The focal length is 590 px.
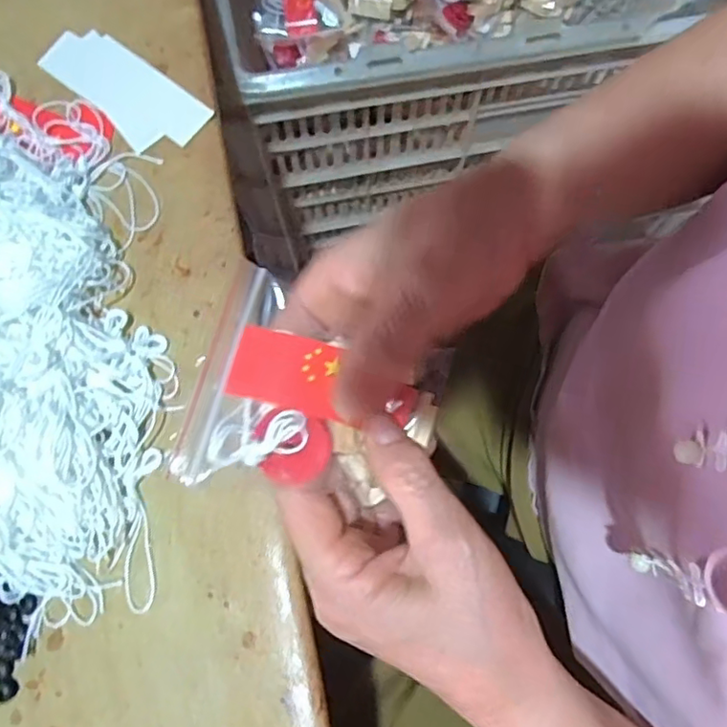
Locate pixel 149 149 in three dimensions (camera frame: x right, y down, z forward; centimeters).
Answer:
(-12.1, -12.1, 33.2)

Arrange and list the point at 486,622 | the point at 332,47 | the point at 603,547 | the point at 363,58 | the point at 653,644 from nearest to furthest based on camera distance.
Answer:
the point at 486,622
the point at 653,644
the point at 603,547
the point at 363,58
the point at 332,47

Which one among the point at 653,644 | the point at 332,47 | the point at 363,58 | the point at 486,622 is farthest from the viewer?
the point at 332,47

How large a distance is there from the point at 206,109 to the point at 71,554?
9.68 inches

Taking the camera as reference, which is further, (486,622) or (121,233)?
(121,233)

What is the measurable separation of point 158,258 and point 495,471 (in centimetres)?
30.1

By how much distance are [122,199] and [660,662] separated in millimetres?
356

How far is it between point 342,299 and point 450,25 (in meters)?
0.423

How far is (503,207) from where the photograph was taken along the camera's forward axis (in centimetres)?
23.1

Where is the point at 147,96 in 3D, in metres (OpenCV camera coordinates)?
(-0.124, -0.154, 0.339)

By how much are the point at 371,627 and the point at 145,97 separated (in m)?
0.308

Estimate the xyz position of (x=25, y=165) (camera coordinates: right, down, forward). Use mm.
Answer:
(-181, -106, 315)

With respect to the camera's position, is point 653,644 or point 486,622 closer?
point 486,622

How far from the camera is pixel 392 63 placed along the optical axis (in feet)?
1.433

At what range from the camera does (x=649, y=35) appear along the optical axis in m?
0.448

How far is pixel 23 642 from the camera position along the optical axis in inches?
10.79

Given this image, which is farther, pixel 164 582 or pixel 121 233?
pixel 121 233

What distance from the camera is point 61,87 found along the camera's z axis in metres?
0.346

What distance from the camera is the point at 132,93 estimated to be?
34.1cm

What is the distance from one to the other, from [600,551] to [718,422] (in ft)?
0.370

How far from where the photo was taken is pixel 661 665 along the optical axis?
266 millimetres

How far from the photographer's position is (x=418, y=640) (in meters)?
0.212

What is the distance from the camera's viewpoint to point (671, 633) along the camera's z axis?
0.262 m
